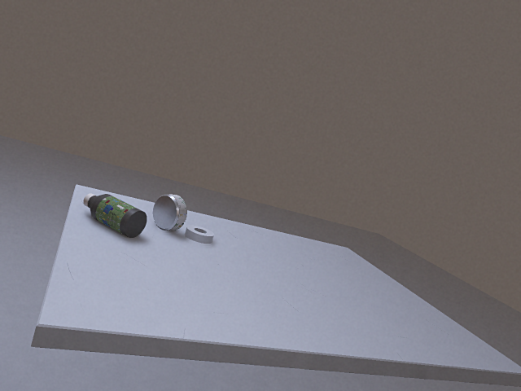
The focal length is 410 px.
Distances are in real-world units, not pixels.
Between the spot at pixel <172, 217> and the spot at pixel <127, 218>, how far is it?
about 14.1 centimeters

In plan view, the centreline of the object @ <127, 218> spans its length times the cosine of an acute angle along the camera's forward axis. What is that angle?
about 66 degrees

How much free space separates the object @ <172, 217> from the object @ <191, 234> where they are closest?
about 1.4 centimeters

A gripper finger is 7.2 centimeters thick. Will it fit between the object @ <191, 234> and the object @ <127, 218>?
yes

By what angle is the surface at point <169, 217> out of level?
about 90 degrees

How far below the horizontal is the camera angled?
about 8 degrees

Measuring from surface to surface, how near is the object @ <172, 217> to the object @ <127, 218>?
about 8.3 centimeters

